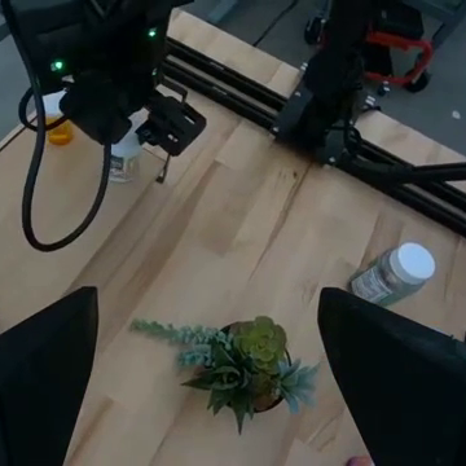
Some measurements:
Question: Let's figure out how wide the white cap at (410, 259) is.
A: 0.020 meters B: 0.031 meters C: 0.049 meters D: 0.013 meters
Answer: C

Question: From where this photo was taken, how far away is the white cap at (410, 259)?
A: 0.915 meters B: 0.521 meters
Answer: B

